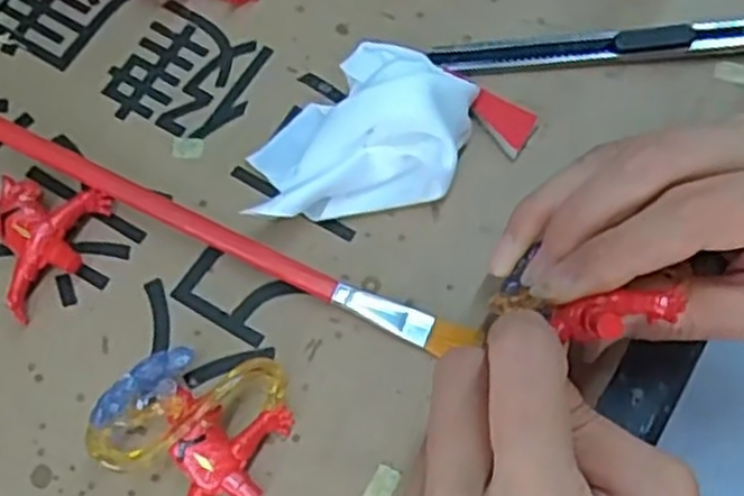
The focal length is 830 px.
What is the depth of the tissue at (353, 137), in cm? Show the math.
Edge pixels: (246, 159), (458, 159)
Real span: about 6.9 cm
Apparent span = 458 - 246 = 212 px
Distance from the camera = focal length * real span / apparent span = 830 * 6.9 / 212 = 27.0 cm
